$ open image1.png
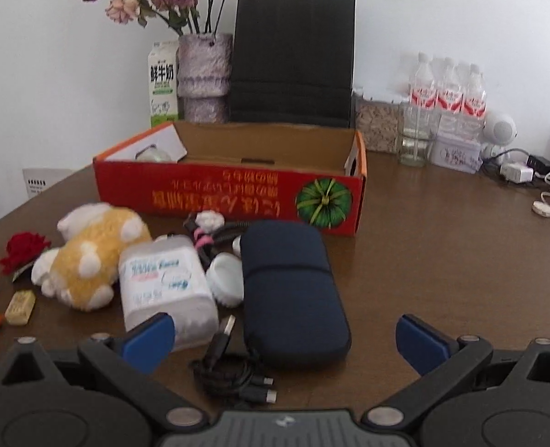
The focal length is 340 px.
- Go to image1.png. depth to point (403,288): 29.3 centimeters
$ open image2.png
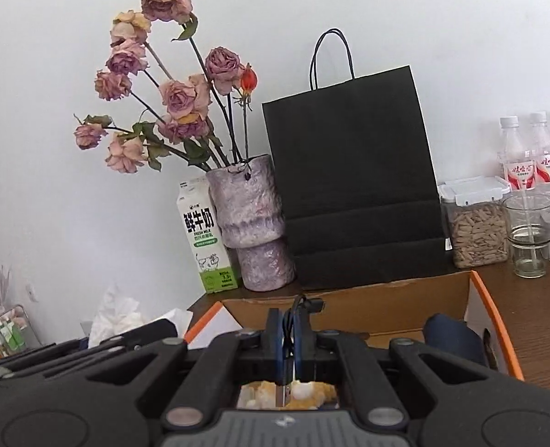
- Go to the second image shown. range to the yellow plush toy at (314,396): 26.7 centimeters
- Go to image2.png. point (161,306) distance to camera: 93.5 centimeters
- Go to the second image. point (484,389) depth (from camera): 5.5 centimeters
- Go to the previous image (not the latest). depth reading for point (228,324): 22.0 centimeters
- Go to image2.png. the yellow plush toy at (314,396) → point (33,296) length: 157.5 centimeters
